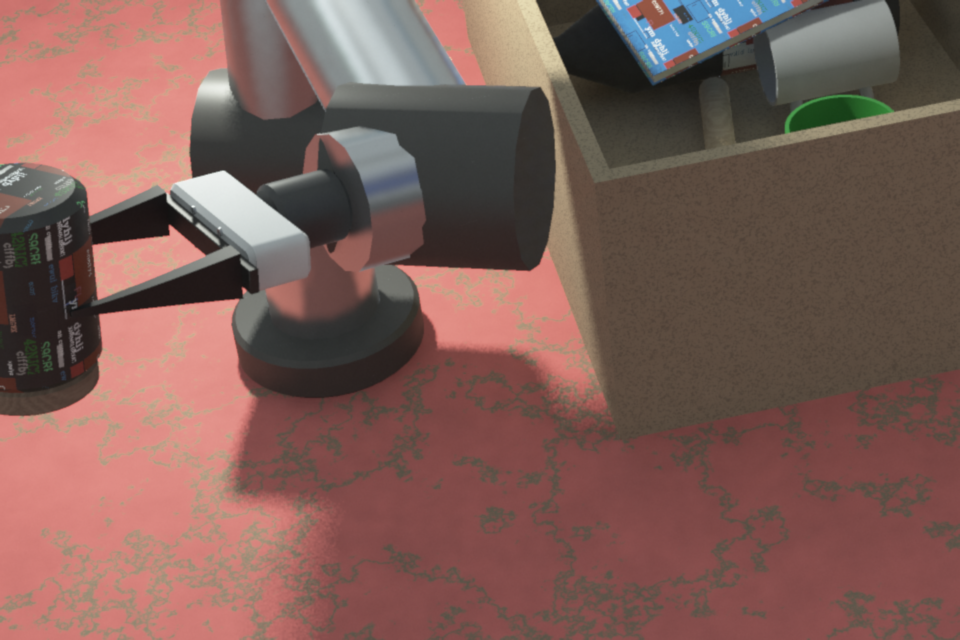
Which of pixel <932, 173> or the mug at <828, 53> is the shorter distance from the camera?
=> Pixel <932, 173>
What distance separates pixel <2, 611> from the camera? Report lengths in meters.
=> 1.65 metres
What's the distance from my viewpoint to pixel <873, 6>? Report lengths in meters.
=> 1.97 metres
Determine whether pixel <709, 182> or pixel <770, 122> is closer to the camera.
=> Pixel <709, 182>
Tell me the distance between the camera and pixel <557, 324>. Report lengths in meters.
=> 1.84 metres
I need to know if pixel <891, 235> is closer than 3.5 metres to the camera. True or false?
=> True
Find the distance between the mug at <828, 53> and pixel <873, 6>. Report lengths in meters.
=> 0.06 metres
How far is pixel <770, 122> from pixel <932, 173>? Report lengths in meters.
=> 0.40 metres
